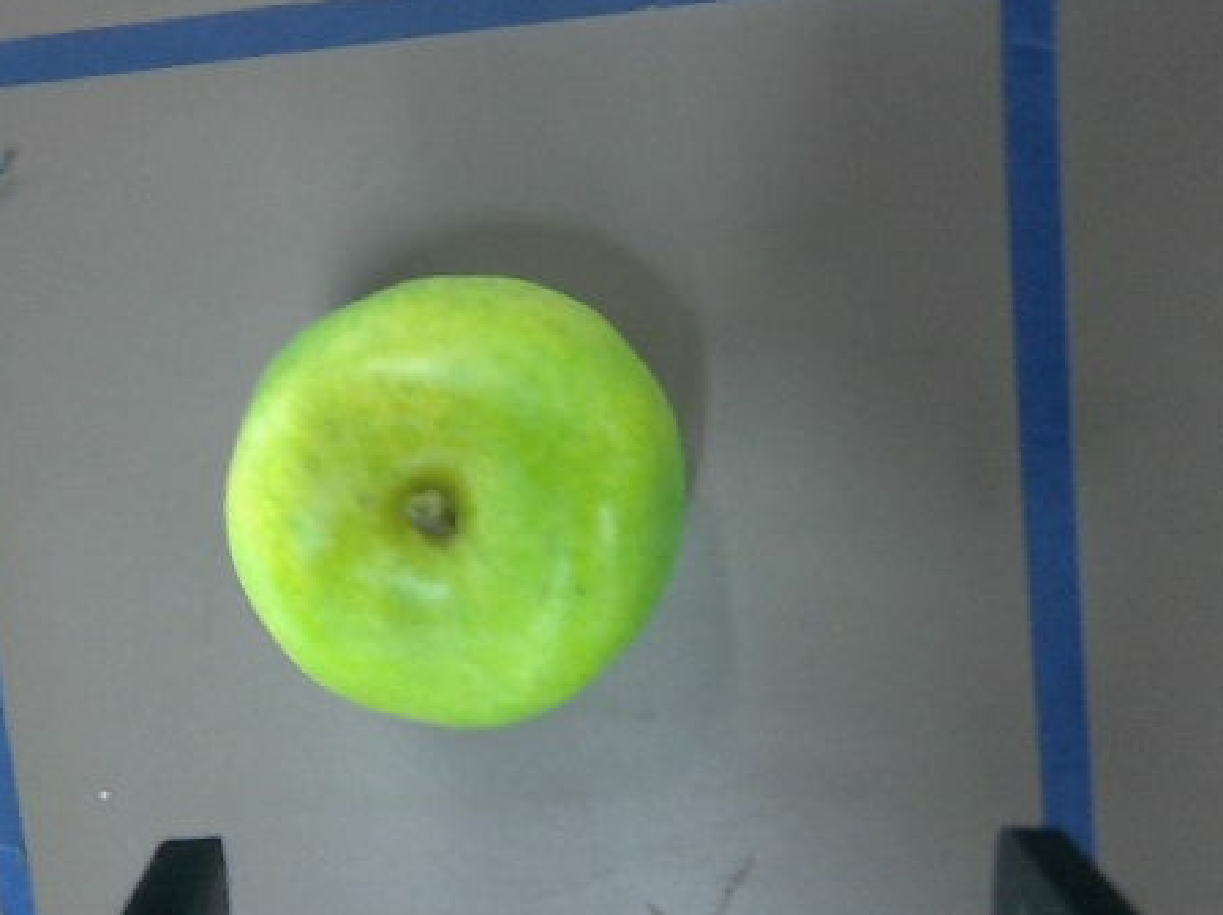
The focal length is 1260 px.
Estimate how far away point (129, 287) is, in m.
0.276
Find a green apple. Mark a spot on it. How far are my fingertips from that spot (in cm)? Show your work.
Where the fingertips would meet: at (603, 861), depth ≈ 16.0 cm
Green apple: at (458, 472), depth ≈ 20.4 cm
Ahead = object depth - fingertip depth = 20.4 - 16.0 = 4.4 cm
Right of the fingertips ≈ -2.0 cm
Down from the fingertips ≈ -4.7 cm
Distance = sqrt(ahead^2 + right^2 + down^2) = sqrt(4.4^2 + (-2.0)^2 + (-4.7)^2) = 6.7 cm
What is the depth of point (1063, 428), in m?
0.249
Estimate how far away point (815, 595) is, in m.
0.262
